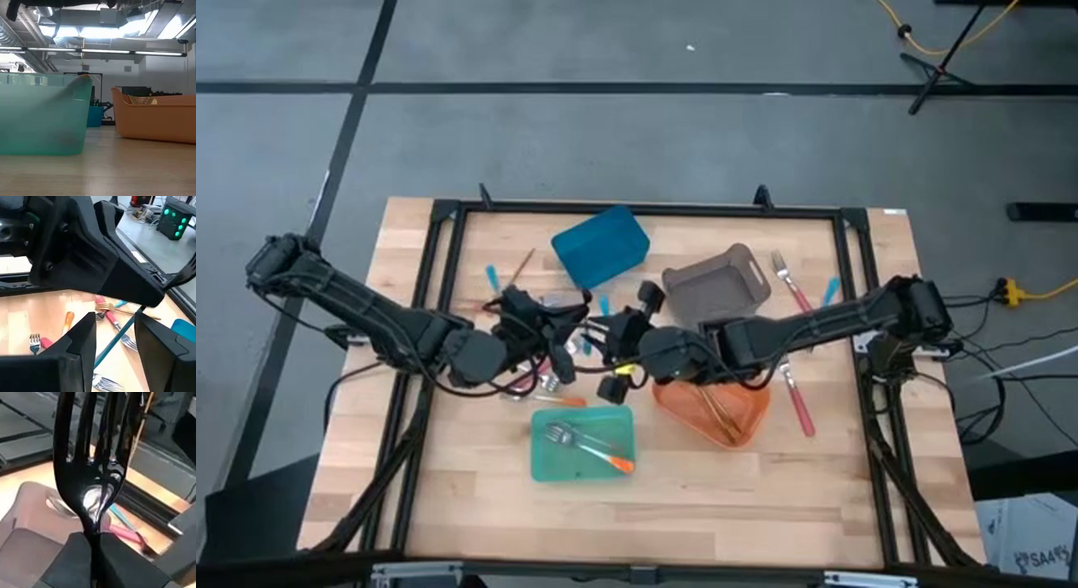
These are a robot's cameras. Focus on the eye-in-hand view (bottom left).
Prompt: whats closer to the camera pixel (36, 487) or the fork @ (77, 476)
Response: fork @ (77, 476)

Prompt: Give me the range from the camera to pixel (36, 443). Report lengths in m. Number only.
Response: 2.923

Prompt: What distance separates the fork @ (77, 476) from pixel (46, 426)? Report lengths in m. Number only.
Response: 3.266

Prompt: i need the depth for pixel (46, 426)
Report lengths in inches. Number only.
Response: 129.3

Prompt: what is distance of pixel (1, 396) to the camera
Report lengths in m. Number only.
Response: 3.552

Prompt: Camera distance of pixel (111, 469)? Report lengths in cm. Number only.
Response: 11.0

